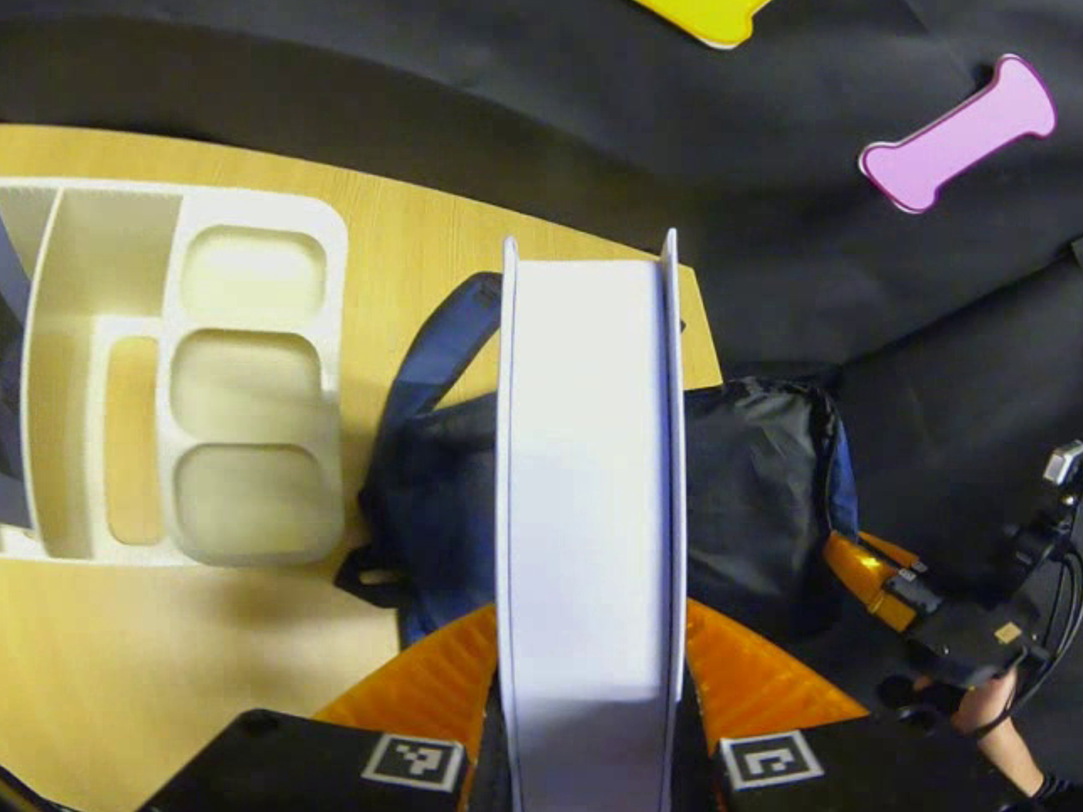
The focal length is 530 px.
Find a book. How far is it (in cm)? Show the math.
Pixel: (589, 377)
Opposite edges: (496, 549), (685, 549)
Span in the image = 685 - 496 = 189 px
Physical span ≈ 3.8 cm
Distance from the camera = focal length × physical span / span in the image = 530 × 3.8 / 189 = 10.7 cm
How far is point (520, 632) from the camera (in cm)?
9.7
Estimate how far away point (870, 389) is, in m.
0.802
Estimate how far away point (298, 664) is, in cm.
32.0
